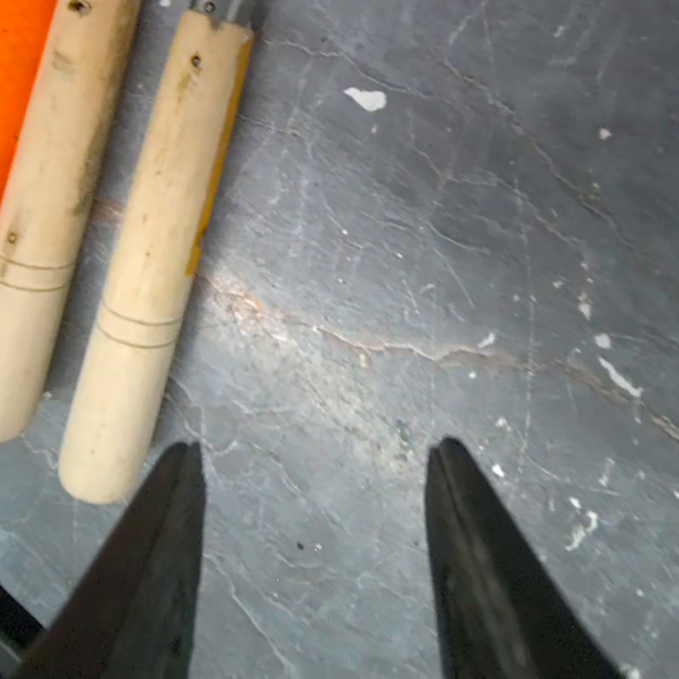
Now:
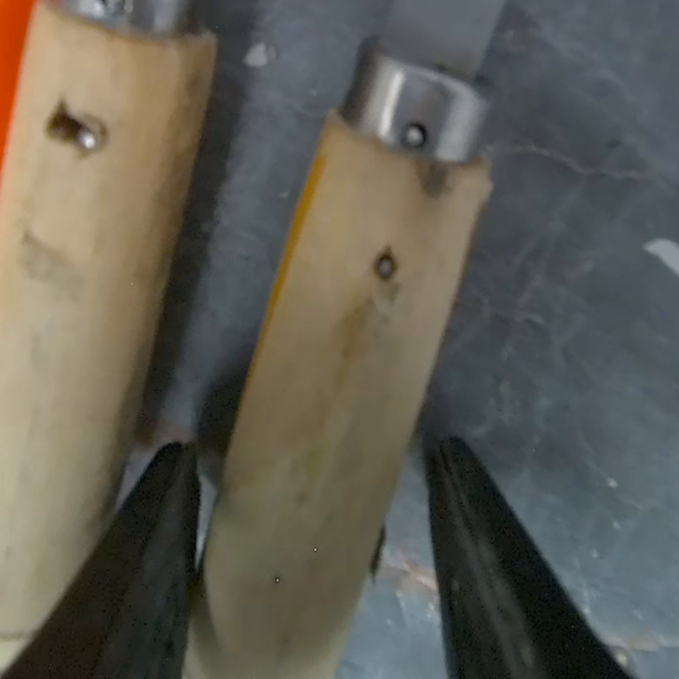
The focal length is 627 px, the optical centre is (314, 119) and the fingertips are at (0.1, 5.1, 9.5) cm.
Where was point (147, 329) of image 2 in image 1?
[104, 111]
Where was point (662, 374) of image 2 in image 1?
[361, 163]
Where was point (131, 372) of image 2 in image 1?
[95, 130]
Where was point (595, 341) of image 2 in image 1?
[327, 145]
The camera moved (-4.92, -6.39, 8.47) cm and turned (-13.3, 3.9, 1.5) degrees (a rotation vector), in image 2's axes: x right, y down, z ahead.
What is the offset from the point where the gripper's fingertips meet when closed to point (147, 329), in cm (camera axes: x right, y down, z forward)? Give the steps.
Match in image 1: (104, 111)
Lens distortion: small
Without the rotation = (104, 111) rotated by (13.3, -3.9, -1.5) degrees = (46, -33)
Parallax in y = -33 - 329 = -362 px
Pixels from centre = -33 - 119 = -152 px
Depth = (focal length · move down - pixels from centre · move ahead) / parallax = (627 · (-6.39) - (-152) · 8.47) / (-362) = (-4006.53 - (-1287.44)) / (-362) = -2719.09 / (-362) = 7.5 cm
Right of the camera ≈ -2.0 cm
Down from the camera ≈ 2.3 cm
From the fingertips = (right, down, depth) - fingertips = (-2.0, 2.3, 7.5) - (0.1, 5.1, 9.5) = (-2.1, -2.8, -2.0) cm
Would closing now pinch that exact spot? no
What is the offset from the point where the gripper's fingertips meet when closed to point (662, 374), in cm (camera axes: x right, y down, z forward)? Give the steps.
Match in image 1: (361, 163)
Lens distortion: small
Without the rotation = (361, 163) rotated by (13.3, -3.9, -1.5) degrees = (318, 16)
Parallax in y = 16 - 374 = -358 px
Pixels from centre = 16 - 119 = -103 px
Depth = (focal length · move down - pixels from centre · move ahead) / parallax = (627 · (-6.39) - (-103) · 8.47) / (-358) = (-4006.53 - (-872.41)) / (-358) = -3134.12 / (-358) = 8.8 cm
Right of the camera ≈ 4.9 cm
Down from the camera ≈ 3.3 cm
From the fingertips = (right, down, depth) - fingertips = (4.9, 3.3, 8.8) - (0.1, 5.1, 9.5) = (4.8, -1.8, -0.7) cm
Would closing now pinch that exact spot? no
